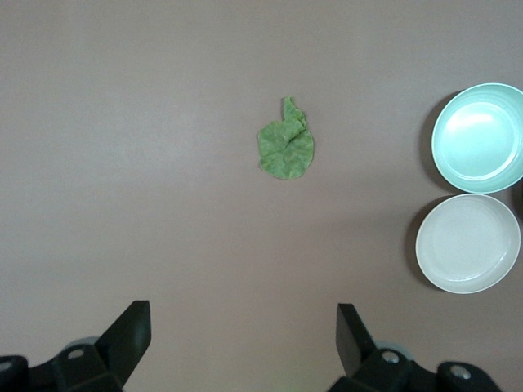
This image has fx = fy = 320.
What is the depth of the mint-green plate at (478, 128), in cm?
57.7
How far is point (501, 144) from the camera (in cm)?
58.7
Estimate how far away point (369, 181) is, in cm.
60.9
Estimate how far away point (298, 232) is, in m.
0.625
